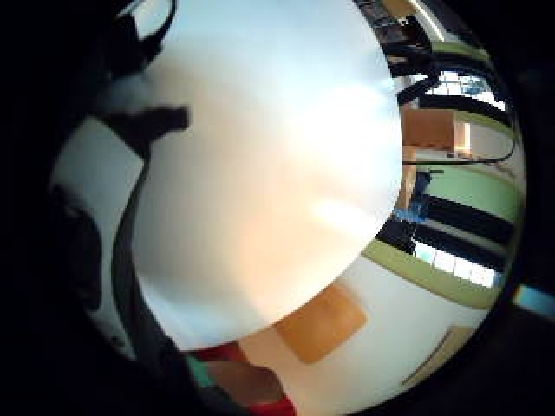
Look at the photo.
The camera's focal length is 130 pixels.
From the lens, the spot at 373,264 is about 75.7 cm away.
